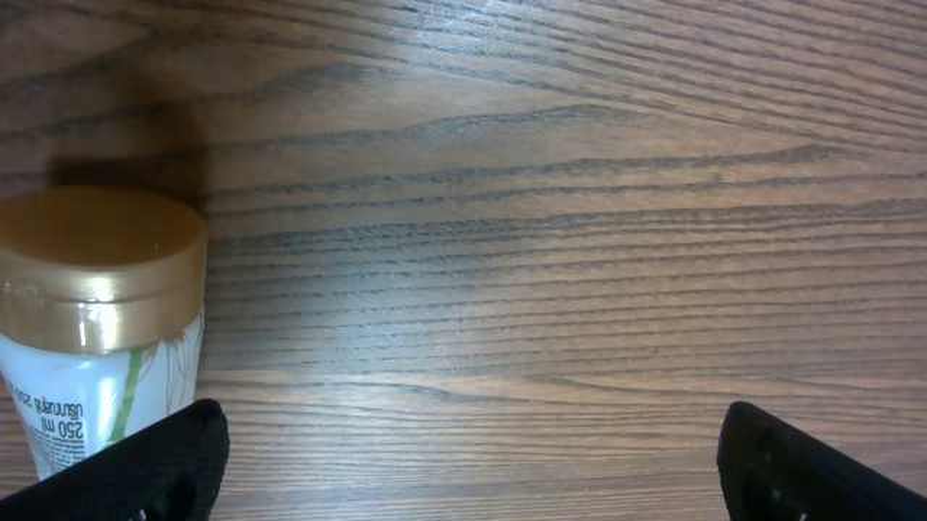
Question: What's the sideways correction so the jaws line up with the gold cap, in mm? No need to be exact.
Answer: 89 millimeters left

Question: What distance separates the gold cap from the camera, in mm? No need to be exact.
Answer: approx. 115 millimeters

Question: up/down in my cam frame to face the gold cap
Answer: up

